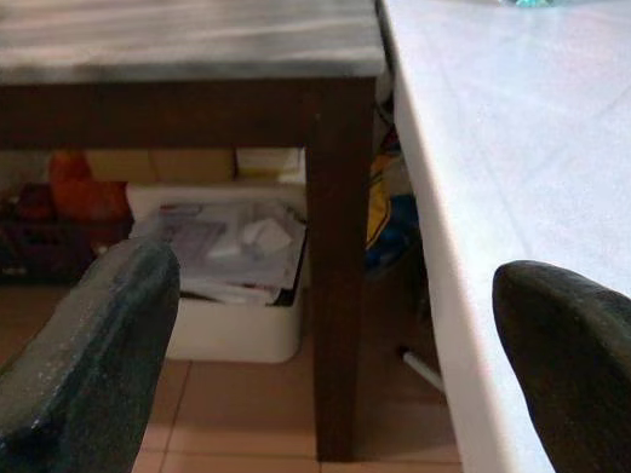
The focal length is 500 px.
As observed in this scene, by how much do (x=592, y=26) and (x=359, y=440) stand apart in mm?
738

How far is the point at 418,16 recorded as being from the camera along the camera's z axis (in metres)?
0.468

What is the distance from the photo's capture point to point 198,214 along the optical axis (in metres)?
0.984

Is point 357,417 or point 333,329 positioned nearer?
point 333,329

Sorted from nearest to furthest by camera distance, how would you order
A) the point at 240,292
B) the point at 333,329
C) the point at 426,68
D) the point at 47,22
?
the point at 426,68 → the point at 47,22 → the point at 333,329 → the point at 240,292

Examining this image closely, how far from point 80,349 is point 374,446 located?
904 mm

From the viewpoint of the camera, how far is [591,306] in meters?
0.076

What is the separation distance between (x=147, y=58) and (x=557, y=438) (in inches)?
15.54

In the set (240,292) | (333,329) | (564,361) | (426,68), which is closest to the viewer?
(564,361)

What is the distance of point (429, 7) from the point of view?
495 mm

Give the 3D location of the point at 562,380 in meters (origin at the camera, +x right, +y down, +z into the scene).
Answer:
(0.040, 0.023, 0.079)

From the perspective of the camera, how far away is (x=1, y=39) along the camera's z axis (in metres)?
0.445

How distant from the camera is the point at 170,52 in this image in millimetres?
396

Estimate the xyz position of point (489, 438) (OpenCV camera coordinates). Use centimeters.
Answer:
(4.7, 5.4, 13.2)

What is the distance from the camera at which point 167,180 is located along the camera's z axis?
103.5cm

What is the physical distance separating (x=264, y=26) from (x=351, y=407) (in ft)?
1.813

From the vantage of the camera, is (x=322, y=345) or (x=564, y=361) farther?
(x=322, y=345)

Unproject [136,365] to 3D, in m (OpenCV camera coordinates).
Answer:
(-0.028, 0.020, 0.076)

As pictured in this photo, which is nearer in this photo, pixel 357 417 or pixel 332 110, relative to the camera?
pixel 332 110

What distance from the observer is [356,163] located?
1.492 ft

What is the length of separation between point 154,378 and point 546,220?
0.171 m

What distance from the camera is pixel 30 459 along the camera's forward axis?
5.4 cm
